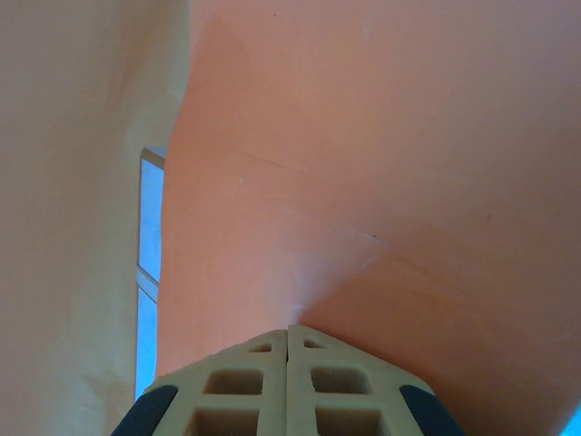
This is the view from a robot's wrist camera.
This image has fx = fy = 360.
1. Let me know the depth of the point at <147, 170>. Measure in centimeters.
14.0 centimeters.
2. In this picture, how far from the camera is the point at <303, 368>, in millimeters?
70 millimeters.
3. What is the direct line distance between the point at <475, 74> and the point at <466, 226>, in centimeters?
2.7 centimeters.
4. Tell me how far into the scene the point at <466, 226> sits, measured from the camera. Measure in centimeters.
6.6 centimeters.
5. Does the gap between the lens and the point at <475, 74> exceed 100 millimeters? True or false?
False.
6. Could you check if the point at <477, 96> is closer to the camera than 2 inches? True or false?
False.
